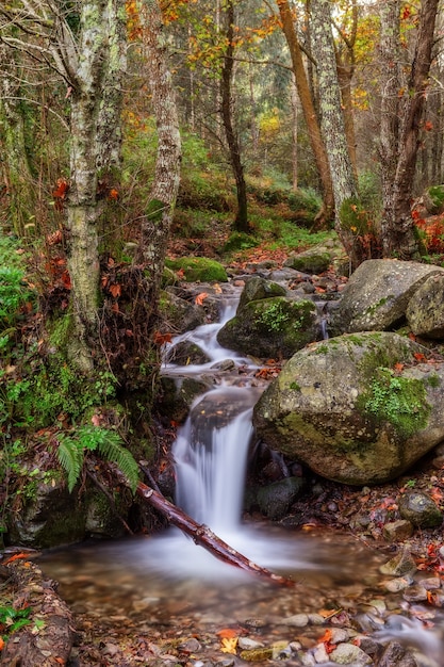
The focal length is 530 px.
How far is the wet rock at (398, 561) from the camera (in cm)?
424.6
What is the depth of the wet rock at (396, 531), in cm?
473.0
